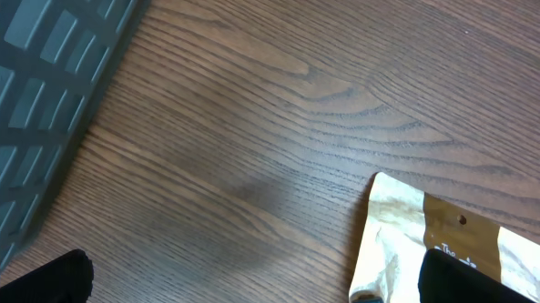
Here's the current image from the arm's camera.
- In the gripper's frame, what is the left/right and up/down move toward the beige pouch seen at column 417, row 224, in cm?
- You'd move 12.9 cm to the right and 7.0 cm down.
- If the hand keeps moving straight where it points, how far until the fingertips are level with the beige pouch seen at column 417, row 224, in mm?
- 112 mm or so.
